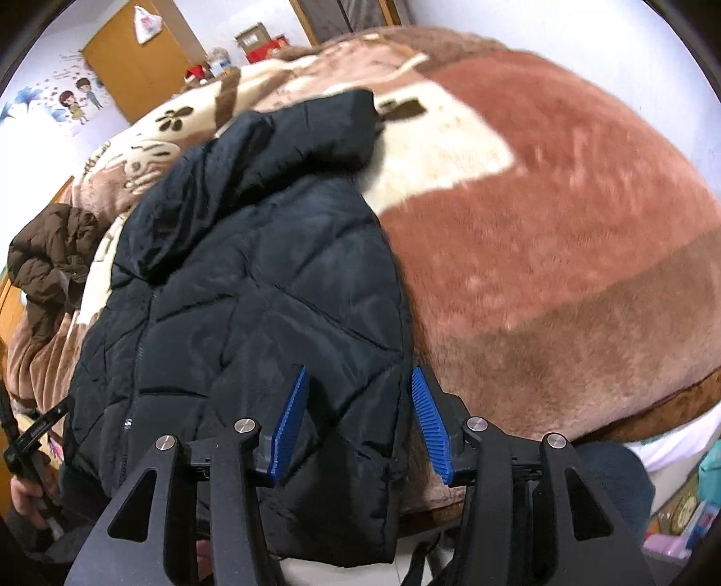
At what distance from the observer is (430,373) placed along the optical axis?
10.6 centimetres

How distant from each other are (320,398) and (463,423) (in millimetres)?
69

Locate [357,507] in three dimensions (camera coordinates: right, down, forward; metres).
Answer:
(-0.001, 0.087, 0.094)

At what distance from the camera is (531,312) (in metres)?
0.143

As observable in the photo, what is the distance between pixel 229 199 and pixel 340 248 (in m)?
0.198

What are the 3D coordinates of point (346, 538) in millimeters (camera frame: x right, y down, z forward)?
(-5, 101, 87)

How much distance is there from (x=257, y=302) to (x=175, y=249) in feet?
0.553

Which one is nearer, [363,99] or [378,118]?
[363,99]

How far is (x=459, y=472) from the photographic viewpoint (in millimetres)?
62

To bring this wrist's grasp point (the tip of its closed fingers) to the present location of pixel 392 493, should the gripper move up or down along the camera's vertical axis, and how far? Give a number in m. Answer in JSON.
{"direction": "down", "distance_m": 0.046}

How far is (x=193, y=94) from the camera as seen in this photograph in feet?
1.916

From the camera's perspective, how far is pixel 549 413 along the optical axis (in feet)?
0.363

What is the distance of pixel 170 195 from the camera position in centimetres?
25.7

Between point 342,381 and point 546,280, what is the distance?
5.44 inches

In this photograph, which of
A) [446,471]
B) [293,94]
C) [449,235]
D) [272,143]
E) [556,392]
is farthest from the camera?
[293,94]

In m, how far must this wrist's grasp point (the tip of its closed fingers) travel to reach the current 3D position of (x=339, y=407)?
0.018

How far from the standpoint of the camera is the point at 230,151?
0.891 ft

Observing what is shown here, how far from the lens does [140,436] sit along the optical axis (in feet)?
0.531

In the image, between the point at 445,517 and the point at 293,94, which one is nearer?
the point at 445,517

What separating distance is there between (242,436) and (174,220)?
0.295 m

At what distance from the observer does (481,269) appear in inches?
6.74

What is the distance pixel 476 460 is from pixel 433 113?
351mm

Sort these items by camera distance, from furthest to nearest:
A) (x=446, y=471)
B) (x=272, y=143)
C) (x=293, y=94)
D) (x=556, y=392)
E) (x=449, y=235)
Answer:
(x=293, y=94), (x=272, y=143), (x=449, y=235), (x=556, y=392), (x=446, y=471)

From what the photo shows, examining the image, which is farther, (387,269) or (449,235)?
(449,235)

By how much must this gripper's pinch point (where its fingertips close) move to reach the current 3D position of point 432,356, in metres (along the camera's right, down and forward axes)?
(0.042, -0.005, 0.026)

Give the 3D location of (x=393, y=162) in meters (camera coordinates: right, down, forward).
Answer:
(0.037, -0.150, 0.268)

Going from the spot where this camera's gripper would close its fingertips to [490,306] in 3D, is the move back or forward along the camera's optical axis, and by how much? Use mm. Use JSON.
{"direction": "forward", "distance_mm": 27}
